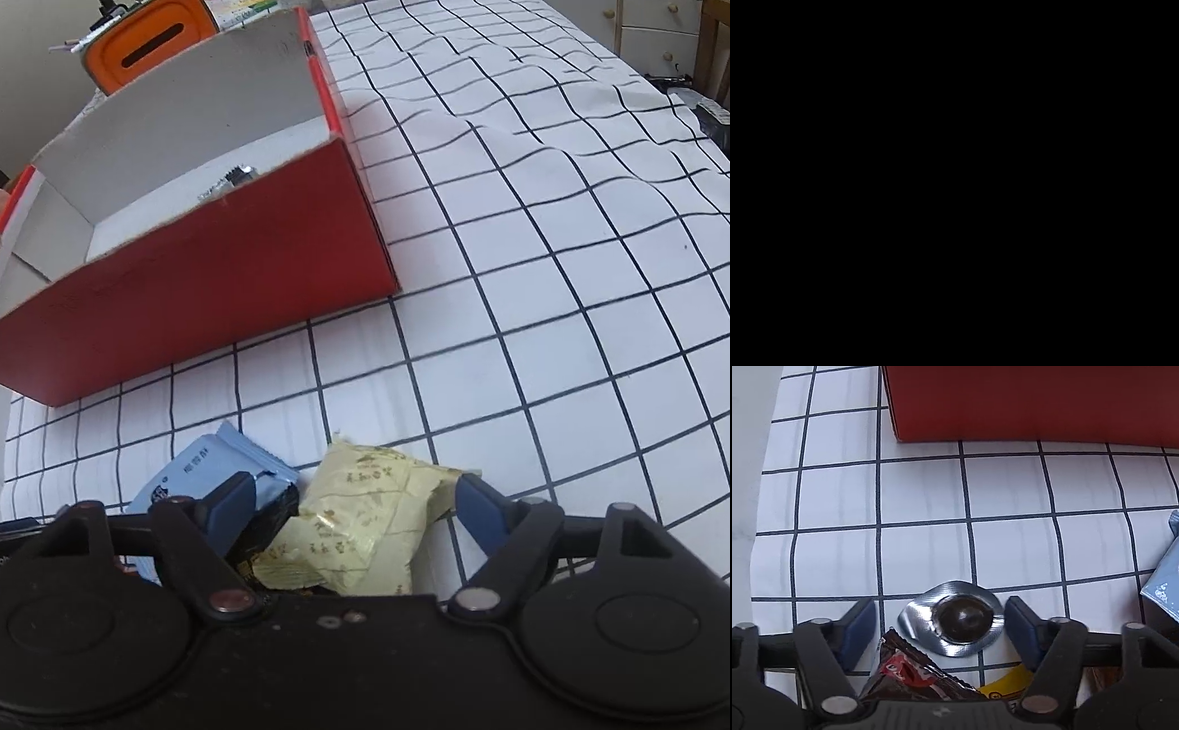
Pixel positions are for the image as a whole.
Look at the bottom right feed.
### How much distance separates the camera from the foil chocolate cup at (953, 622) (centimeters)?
The camera is 14.8 centimeters from the foil chocolate cup at (953, 622).

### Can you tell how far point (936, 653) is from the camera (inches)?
Somewhere near 5.9 inches.

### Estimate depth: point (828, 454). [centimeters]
The depth is 18.4 centimeters.

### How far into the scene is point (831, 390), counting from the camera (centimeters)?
Roughly 19.5 centimeters.

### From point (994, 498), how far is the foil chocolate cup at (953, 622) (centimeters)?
It's about 7.2 centimeters.

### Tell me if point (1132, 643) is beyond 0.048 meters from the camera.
yes

